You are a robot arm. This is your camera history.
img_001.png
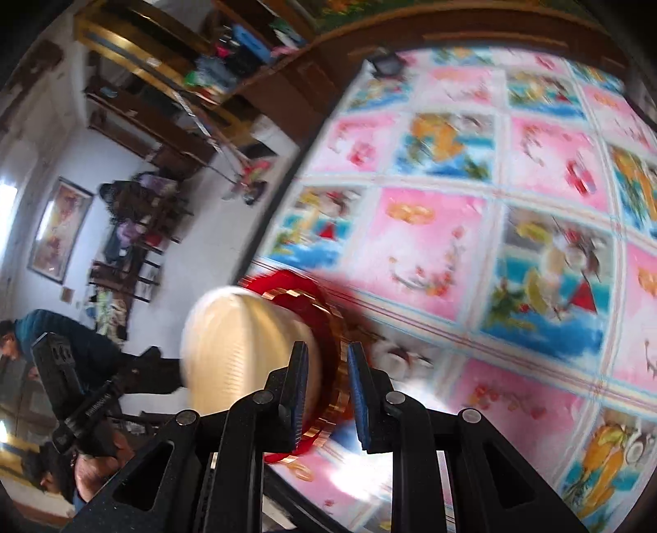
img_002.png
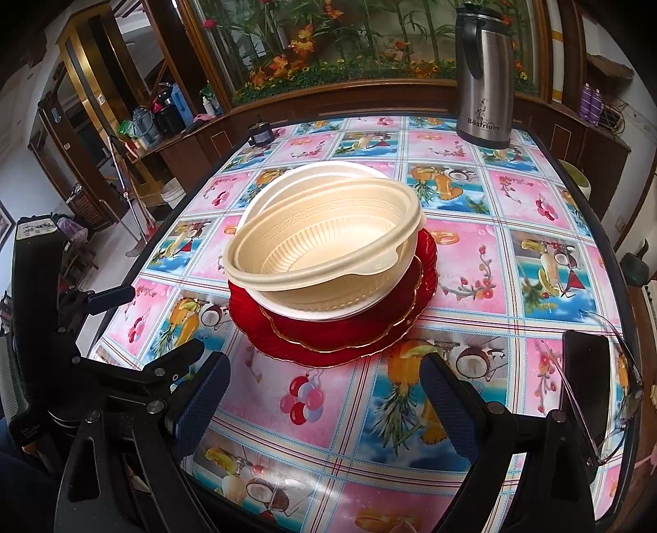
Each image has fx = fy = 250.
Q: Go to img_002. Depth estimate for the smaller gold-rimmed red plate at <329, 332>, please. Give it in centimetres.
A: 21.3 cm
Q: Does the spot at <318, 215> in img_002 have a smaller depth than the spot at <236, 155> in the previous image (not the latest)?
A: yes
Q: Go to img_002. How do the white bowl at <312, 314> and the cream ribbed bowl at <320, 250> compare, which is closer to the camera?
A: the white bowl
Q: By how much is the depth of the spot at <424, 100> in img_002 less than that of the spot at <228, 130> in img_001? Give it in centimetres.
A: 92.8 cm
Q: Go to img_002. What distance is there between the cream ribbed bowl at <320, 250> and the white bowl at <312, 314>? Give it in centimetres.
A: 8.1 cm
